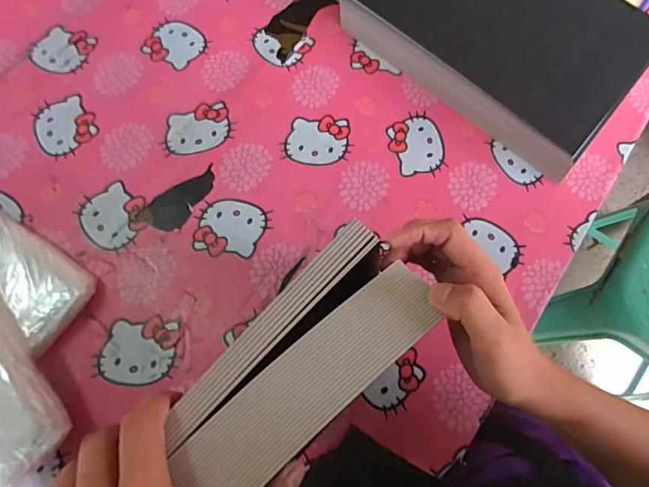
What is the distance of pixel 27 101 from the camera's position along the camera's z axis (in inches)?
25.93

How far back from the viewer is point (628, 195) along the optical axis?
4.797 ft

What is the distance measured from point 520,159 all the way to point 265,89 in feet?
1.188

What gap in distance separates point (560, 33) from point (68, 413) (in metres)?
0.720

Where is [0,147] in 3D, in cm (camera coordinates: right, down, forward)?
(-41.5, -13.0, 64.4)

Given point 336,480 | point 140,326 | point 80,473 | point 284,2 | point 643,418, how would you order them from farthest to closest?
point 284,2, point 140,326, point 336,480, point 643,418, point 80,473

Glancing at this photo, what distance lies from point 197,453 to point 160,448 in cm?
2.2

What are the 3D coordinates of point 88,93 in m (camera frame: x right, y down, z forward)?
(-0.318, -0.209, 0.652)

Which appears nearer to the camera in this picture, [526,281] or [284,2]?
[526,281]

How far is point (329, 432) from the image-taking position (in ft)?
1.662

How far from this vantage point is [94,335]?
0.560 meters

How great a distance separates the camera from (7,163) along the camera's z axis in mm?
634

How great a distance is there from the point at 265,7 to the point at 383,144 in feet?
0.954

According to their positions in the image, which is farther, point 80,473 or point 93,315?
point 93,315

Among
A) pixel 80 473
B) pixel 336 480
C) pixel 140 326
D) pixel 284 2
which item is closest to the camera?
pixel 80 473

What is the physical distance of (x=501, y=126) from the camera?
0.551 meters

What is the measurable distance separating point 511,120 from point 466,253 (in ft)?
1.079

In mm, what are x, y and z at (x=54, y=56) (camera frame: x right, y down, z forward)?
(-377, -269, 676)

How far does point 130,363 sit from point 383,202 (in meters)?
0.338

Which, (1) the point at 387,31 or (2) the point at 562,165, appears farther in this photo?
(1) the point at 387,31

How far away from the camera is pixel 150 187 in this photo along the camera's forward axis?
1.972 ft

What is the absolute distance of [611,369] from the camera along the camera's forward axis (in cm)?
131.0

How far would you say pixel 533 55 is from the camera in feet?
1.741
